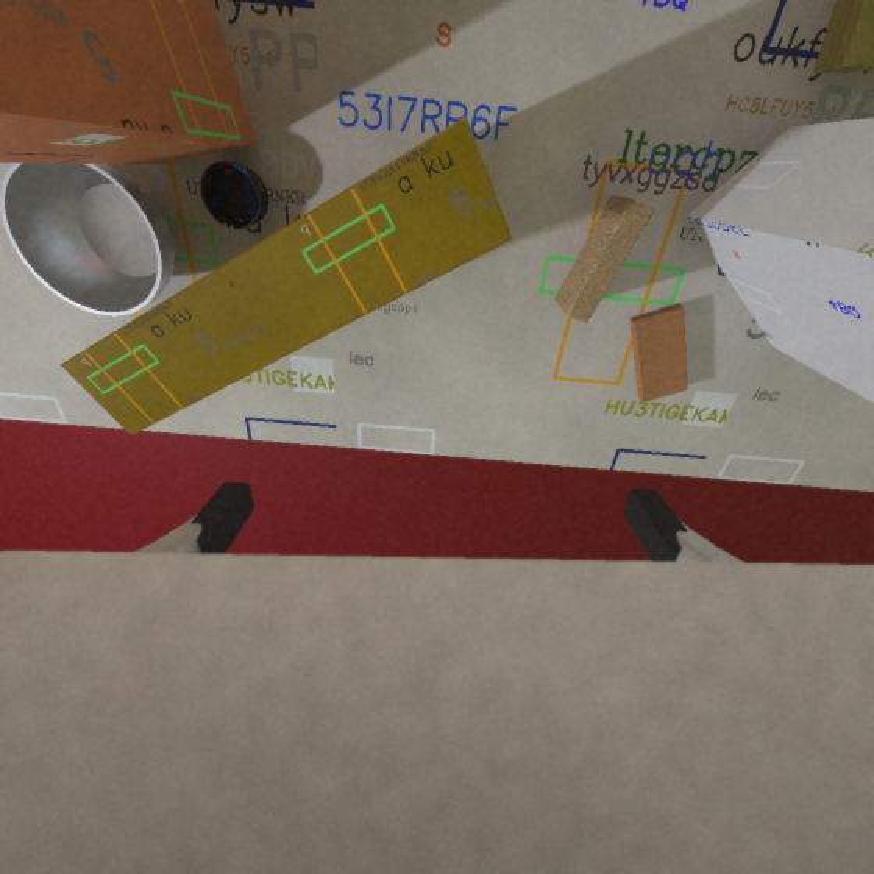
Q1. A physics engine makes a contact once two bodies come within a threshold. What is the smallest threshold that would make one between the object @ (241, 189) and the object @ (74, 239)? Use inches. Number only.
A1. 1.0

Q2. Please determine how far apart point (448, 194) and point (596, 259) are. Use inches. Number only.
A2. 5.1

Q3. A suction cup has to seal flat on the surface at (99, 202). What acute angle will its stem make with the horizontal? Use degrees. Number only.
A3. 90

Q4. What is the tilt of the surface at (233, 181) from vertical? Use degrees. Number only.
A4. 90

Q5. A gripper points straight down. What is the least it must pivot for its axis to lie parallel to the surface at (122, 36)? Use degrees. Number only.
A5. 0

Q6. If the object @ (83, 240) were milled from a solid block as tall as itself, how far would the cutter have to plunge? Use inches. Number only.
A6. 1.3

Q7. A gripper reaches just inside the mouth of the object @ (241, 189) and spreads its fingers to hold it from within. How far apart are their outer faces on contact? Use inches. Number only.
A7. 1.2

